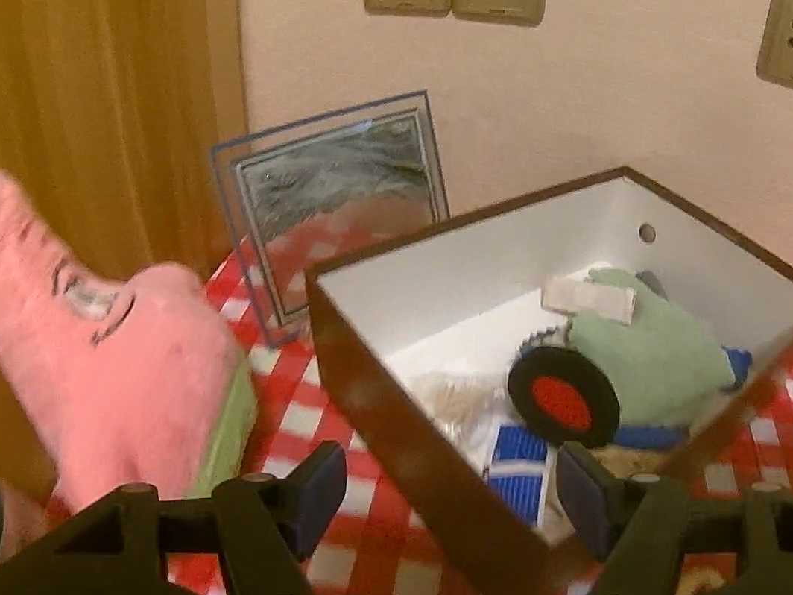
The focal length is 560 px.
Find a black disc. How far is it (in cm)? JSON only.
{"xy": [564, 398], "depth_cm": 39.5}
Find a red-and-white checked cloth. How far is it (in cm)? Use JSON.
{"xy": [378, 553], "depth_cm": 33.4}
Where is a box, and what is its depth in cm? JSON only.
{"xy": [440, 297], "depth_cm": 46.5}
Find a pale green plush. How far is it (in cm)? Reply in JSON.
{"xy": [663, 364], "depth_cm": 40.6}
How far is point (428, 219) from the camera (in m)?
0.535
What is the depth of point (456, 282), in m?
0.467
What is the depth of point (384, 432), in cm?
34.3
